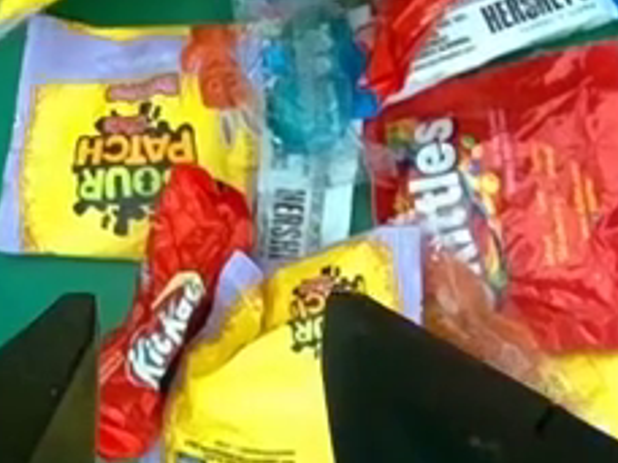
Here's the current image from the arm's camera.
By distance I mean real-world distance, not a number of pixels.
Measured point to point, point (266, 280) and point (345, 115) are 5 cm apart.
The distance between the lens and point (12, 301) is 27 cm.
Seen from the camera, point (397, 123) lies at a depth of 27 cm.
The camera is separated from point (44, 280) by 27 cm.
